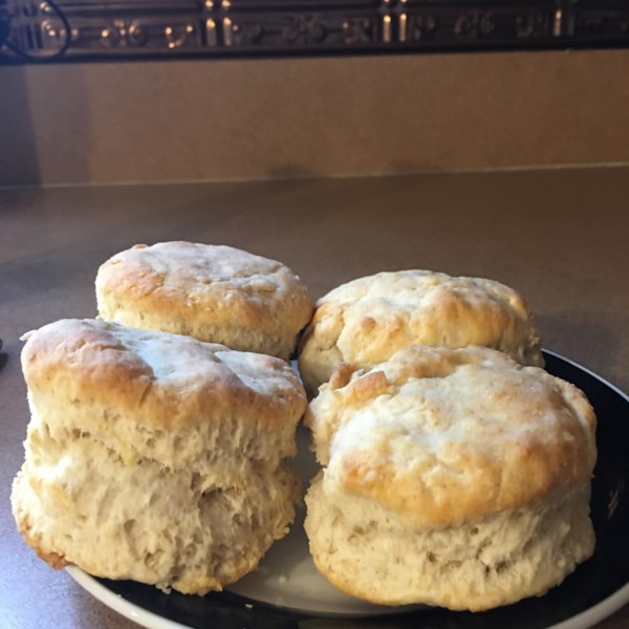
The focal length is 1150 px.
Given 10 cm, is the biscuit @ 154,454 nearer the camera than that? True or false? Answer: False
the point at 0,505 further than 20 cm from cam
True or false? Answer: True
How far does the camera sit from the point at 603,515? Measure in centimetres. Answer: Somewhere near 29 cm.
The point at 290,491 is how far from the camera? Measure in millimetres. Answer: Close to 288 mm.
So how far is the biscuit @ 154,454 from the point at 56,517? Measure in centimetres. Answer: Approximately 3 cm.
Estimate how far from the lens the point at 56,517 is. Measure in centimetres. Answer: Roughly 27 cm from the viewpoint.
